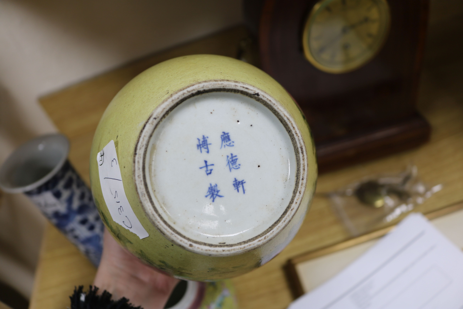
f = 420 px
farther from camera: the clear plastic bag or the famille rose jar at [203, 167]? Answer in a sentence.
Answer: The clear plastic bag is further away.
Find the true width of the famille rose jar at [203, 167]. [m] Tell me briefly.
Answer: Best guess: 0.150 m.
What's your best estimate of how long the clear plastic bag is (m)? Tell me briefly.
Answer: Estimated 0.136 m.
